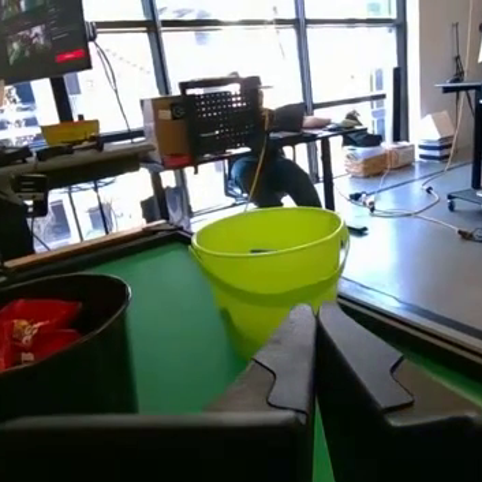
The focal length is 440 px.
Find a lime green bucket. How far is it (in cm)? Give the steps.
Position in the image: (290, 273)
Edge pixels: (214, 297), (348, 236)
Size in the image = √((348 − 214)² + (297 − 236)²) = 147 px
Actual size ≈ 13.2 cm
Depth = focal length × actual size / size in the image = 440 × 13.2 / 147 = 39.5 cm
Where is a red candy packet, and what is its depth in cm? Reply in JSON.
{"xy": [26, 332], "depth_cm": 31.4}
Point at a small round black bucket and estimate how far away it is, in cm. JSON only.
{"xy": [78, 381], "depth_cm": 27.7}
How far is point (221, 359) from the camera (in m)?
0.426
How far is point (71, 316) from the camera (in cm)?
35.0
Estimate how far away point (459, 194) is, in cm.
376.4
